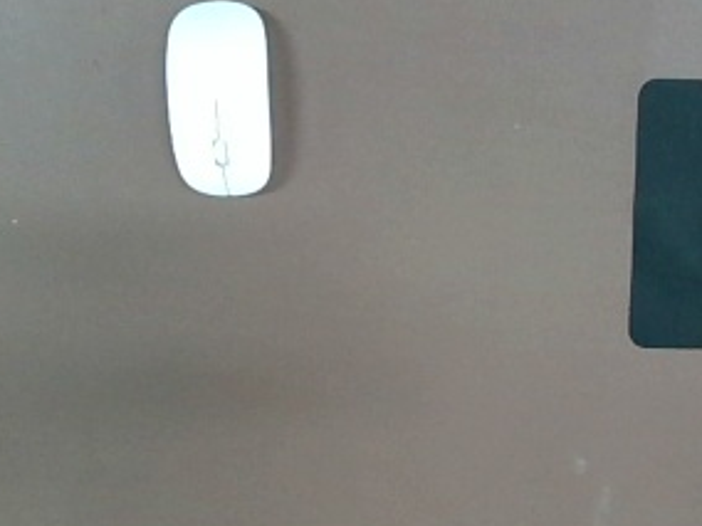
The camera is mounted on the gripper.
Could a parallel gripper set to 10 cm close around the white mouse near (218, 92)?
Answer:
yep
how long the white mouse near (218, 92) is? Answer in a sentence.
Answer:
The estimate for the length of the white mouse near (218, 92) is 11.3 cm.
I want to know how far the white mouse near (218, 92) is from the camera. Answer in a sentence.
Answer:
From the lens, the white mouse near (218, 92) is about 55.7 cm away.
